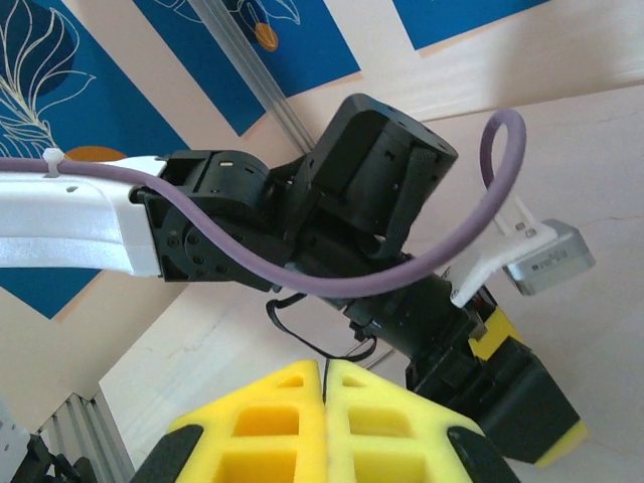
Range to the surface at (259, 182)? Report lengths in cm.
approx. 23.5 cm
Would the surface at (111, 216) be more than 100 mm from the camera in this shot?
yes
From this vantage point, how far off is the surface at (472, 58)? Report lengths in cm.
approx. 59.1 cm
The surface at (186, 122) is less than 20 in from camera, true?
no
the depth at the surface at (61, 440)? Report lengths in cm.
approx. 63.0 cm
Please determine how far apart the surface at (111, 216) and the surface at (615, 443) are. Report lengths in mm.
approx. 333 mm
